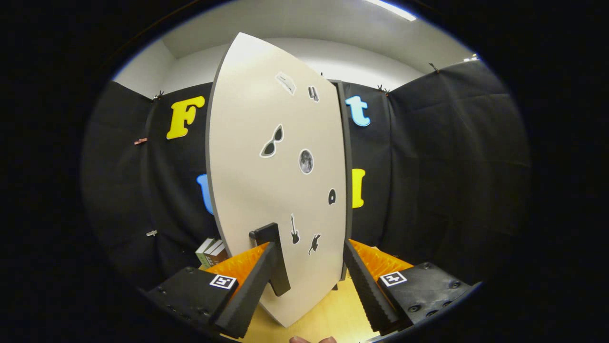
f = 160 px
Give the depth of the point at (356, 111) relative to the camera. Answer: 1.096 m
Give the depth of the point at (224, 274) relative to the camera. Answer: 0.080 m
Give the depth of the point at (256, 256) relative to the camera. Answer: 0.121 m
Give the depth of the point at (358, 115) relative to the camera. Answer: 1.101 m
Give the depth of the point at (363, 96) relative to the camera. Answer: 1.093 m
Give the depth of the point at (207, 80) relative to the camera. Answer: 0.795 m
